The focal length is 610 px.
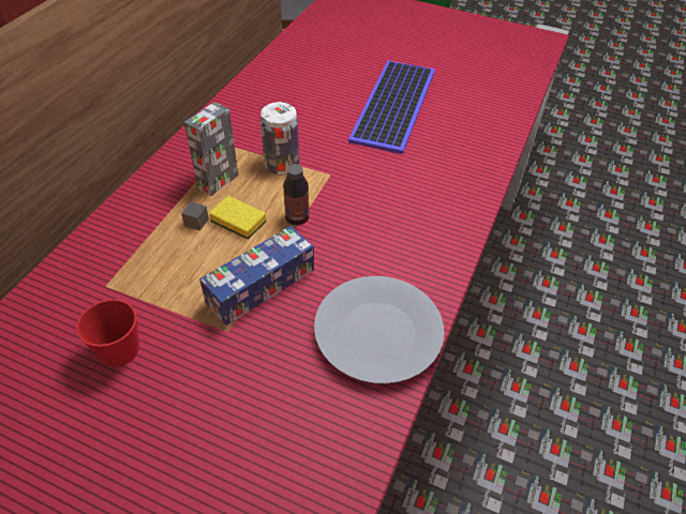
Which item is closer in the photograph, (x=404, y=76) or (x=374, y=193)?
(x=374, y=193)

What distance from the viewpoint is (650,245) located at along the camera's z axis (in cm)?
244.9

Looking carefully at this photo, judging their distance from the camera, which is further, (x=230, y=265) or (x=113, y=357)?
(x=230, y=265)

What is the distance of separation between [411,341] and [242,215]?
0.420m

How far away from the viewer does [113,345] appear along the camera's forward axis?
941 millimetres

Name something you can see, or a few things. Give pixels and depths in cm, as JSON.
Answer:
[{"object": "bottle", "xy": [296, 196], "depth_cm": 117.0}, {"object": "jar", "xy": [280, 137], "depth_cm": 124.8}, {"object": "sponge", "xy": [238, 217], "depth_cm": 120.4}, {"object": "cup", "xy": [109, 329], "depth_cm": 102.6}]

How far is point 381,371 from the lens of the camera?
997 mm

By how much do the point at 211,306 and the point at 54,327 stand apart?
271mm

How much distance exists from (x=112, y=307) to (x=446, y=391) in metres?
1.274

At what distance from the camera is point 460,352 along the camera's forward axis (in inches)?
82.37

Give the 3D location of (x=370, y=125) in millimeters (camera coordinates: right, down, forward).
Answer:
(64, -307, 1427)

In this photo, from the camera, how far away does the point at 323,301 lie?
107.6 cm

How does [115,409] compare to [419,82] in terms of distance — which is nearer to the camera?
[115,409]

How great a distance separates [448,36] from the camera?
174.3cm

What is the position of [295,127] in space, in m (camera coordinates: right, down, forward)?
(-0.098, -0.266, 1.255)

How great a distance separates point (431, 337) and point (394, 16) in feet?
3.789

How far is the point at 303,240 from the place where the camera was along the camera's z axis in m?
1.109

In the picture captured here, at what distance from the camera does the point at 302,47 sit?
168.6 centimetres
